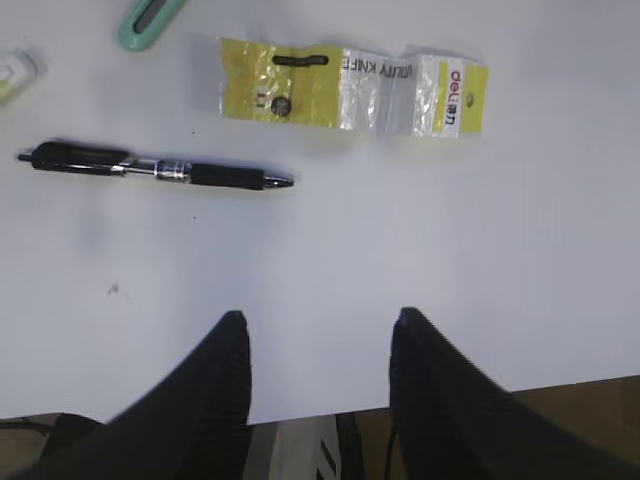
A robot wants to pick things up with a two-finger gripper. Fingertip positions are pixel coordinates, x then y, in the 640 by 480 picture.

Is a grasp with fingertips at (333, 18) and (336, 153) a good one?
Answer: Yes

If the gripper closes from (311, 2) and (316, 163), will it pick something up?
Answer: Yes

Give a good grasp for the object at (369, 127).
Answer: [[325, 166], [342, 7]]

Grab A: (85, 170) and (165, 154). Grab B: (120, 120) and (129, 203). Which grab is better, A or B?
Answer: B

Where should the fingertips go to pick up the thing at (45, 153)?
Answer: [[156, 198], [159, 137]]

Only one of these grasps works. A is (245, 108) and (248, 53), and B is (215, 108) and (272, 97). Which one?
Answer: B

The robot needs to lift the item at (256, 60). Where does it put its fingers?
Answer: [[238, 145], [255, 12]]

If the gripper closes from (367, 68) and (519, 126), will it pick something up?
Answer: No

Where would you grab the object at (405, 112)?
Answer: [[436, 148], [439, 45]]

